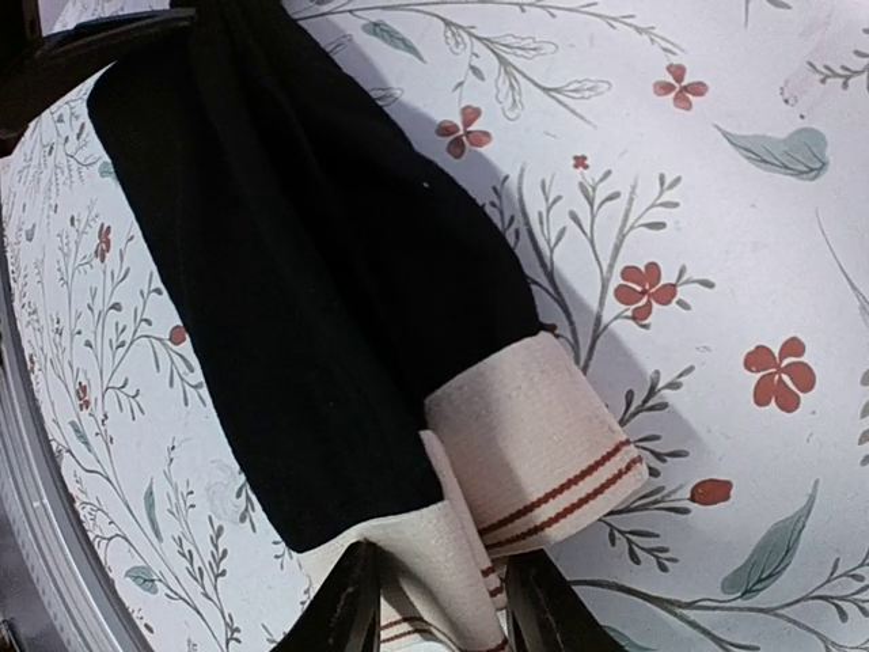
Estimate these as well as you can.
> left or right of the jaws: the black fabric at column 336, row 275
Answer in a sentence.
Pretty sure it's left.
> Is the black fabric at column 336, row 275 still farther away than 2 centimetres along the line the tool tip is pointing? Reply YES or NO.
YES
